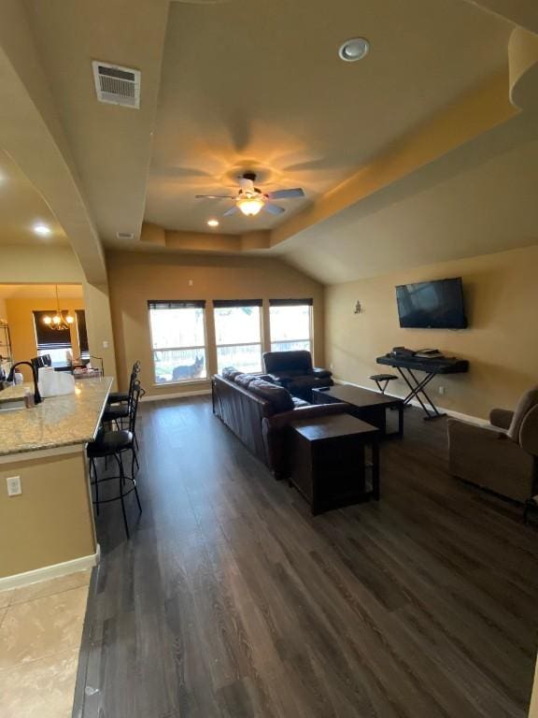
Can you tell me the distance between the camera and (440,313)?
4973mm

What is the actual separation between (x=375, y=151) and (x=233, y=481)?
356 centimetres

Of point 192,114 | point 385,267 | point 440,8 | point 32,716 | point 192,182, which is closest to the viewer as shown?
point 32,716

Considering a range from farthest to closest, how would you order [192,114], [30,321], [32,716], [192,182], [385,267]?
1. [30,321]
2. [385,267]
3. [192,182]
4. [192,114]
5. [32,716]

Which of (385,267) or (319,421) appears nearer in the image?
(319,421)

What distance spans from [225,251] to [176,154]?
3.42 m

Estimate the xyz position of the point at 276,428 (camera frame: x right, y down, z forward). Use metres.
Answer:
(0.07, 0.64, 3.02)

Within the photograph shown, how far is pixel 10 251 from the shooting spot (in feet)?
18.4

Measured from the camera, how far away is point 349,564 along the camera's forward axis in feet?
6.95

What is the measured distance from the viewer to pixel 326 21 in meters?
1.81

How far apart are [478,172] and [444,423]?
315 cm

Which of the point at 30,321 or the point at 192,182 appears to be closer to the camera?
the point at 192,182

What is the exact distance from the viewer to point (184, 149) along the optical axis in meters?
3.11

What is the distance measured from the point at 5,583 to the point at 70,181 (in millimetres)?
2703

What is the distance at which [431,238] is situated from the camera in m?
4.68

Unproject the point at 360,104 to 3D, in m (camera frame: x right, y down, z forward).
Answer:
(0.71, -1.97, 2.56)

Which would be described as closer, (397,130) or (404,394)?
(397,130)

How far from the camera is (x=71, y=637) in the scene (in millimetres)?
1700

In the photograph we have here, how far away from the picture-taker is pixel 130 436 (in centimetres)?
279

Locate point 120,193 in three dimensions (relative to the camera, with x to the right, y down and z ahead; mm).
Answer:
(-1466, -1623, 3246)

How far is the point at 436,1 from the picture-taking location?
5.68 feet

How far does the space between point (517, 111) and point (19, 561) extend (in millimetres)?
4405

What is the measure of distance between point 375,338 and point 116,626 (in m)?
5.95
